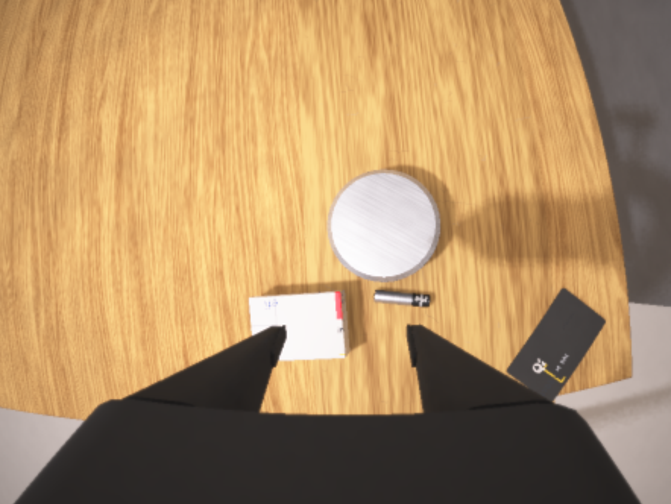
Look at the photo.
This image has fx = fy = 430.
the box @ column 305, row 324 depth estimate = 32.1 cm
the card @ column 556, row 345/the surface at column 623, row 437 closer to camera = The card @ column 556, row 345
depth to the surface at column 225, row 199 = 36.8 cm
the battery @ column 401, row 298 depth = 33.0 cm
nearest to cam (the surface at column 618, row 160|the can @ column 383, row 225) = The can @ column 383, row 225
